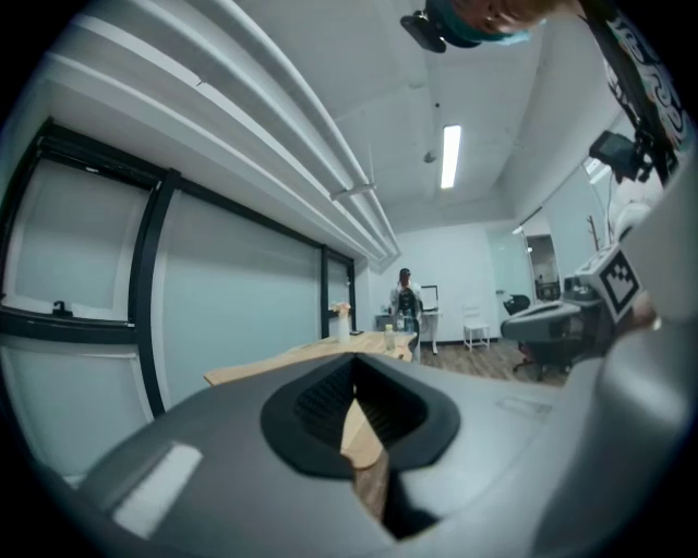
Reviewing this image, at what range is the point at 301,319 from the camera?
1750 millimetres

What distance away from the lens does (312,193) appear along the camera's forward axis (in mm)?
1433

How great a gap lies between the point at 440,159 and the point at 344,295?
10.053 feet

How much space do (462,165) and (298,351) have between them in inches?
155.57

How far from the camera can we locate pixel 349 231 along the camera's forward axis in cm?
232.5

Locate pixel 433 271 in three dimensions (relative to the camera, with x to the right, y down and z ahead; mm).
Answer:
(1805, -20, 3411)

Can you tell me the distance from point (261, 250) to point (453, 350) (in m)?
3.623

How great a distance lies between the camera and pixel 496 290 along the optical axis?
9.125 ft

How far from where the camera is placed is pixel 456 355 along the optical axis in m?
2.497

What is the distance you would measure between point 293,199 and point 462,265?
136.95 inches

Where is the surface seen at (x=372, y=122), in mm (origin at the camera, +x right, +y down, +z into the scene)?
(295, -2155, 1855)

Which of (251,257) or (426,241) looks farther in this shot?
(426,241)

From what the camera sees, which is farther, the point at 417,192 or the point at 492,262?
the point at 417,192

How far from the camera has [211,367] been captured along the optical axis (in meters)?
0.811

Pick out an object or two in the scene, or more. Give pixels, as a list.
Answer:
- table (317, 353)

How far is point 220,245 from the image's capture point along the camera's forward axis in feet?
3.334

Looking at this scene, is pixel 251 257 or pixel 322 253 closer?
pixel 251 257

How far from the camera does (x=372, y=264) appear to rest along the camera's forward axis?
10.888 feet
